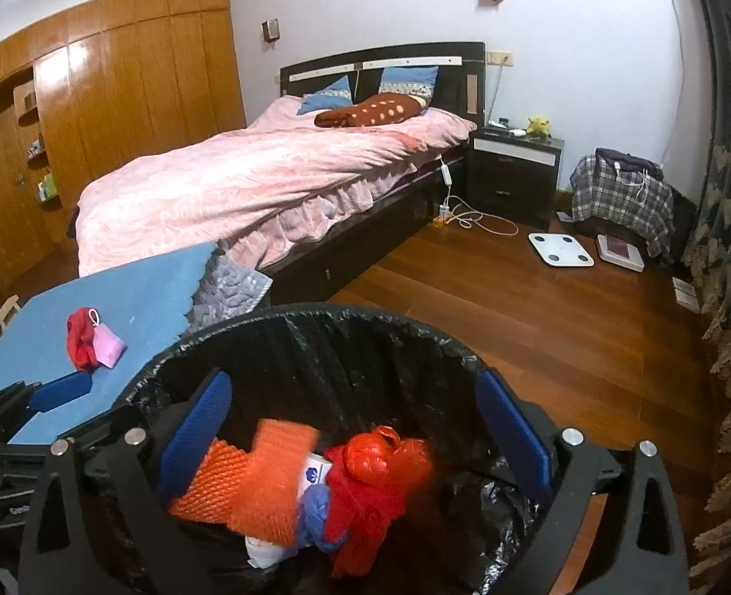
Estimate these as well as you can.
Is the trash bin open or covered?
The trash bin is open at the top.

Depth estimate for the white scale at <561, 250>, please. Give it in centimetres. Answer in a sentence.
The camera sees the white scale at <561, 250> at a depth of 127.8 centimetres.

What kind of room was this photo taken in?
It was taken in a bedroom.

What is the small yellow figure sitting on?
The dark nightstand

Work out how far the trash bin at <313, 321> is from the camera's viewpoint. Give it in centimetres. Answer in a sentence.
Relative to the camera, the trash bin at <313, 321> sits at a depth of 30.4 centimetres.

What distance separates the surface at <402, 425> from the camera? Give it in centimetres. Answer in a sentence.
The photo places the surface at <402, 425> at a depth of 29.1 centimetres.

